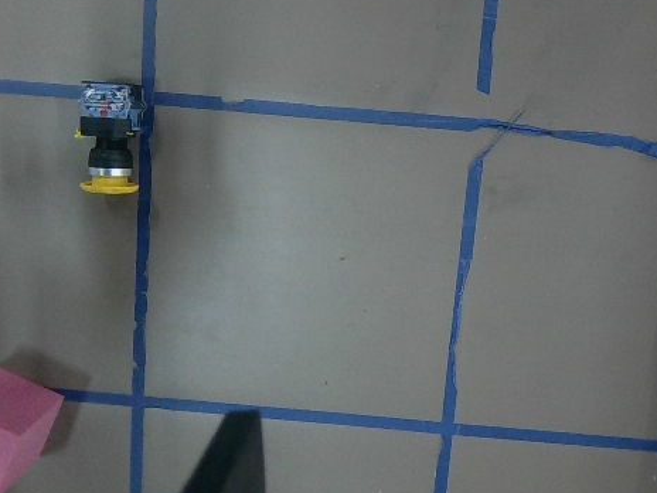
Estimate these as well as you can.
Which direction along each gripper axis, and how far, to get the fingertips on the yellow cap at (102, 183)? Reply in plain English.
I'd say 22.8 cm left, 2.8 cm up and 29.9 cm forward.
